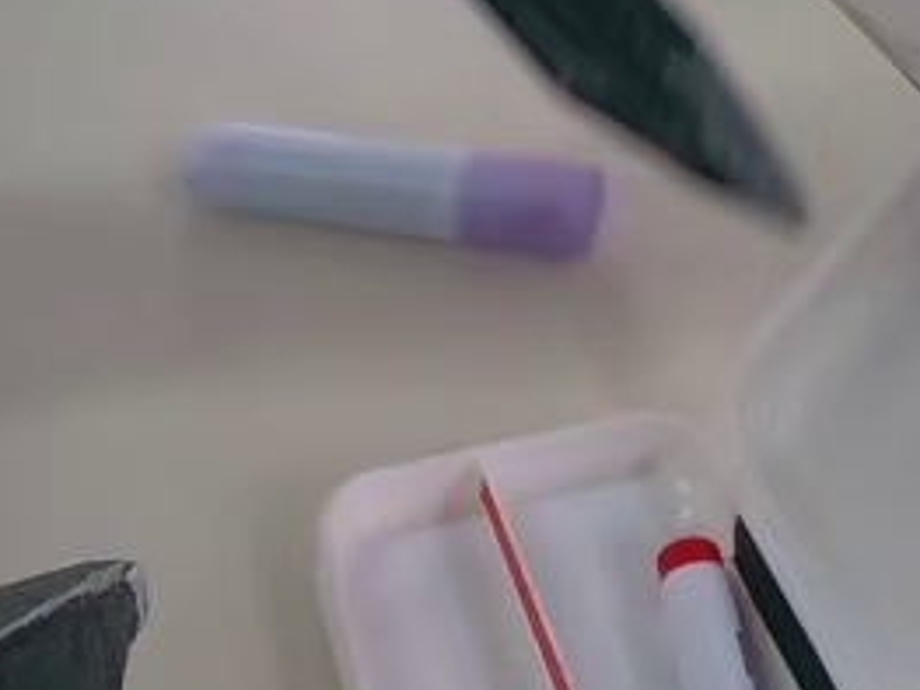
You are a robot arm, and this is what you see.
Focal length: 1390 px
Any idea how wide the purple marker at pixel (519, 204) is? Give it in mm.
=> 23 mm
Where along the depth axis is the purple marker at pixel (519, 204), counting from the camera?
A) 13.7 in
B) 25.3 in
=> A
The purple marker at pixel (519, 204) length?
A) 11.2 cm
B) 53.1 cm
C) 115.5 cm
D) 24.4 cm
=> A
